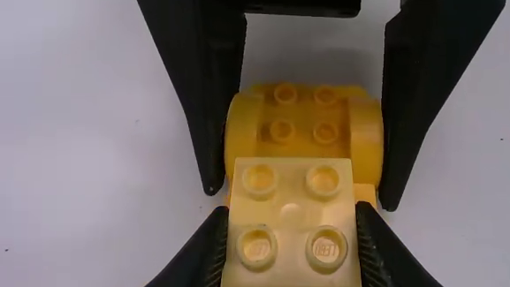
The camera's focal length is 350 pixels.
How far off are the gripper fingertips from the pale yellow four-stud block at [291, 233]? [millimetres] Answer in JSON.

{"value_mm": 3}

